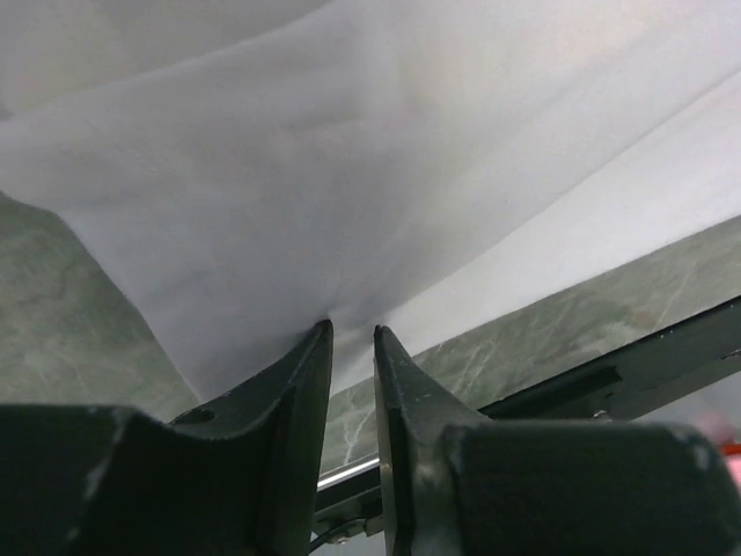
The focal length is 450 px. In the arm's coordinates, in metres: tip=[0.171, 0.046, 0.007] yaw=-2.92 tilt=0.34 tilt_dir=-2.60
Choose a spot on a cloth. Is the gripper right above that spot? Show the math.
Cloth: pixel (271, 167)
Spot straight below the gripper: (348, 328)
Gap right in the picture ≈ -0.017 m
Gap up in the picture ≈ 0.063 m
Picture right, in the arm's axes = (cos(yaw), sin(yaw)) = (cos(-2.92), sin(-2.92)) = (-0.976, -0.220)
Picture up, in the arm's axes = (-sin(yaw), cos(yaw)) = (0.220, -0.976)
Move = gap right × picture right + gap up × picture up = -0.017 × (-0.976, -0.220) + 0.063 × (0.220, -0.976) = (0.030, -0.058) m
New position = tip + move = (0.171, 0.046) + (0.030, -0.058) = (0.201, -0.012) m
Length of the move = √(0.030² + (-0.058)²) = 0.065 m
Lined up (within 0.02 m)? 0.065 ≥ 0.02, so no
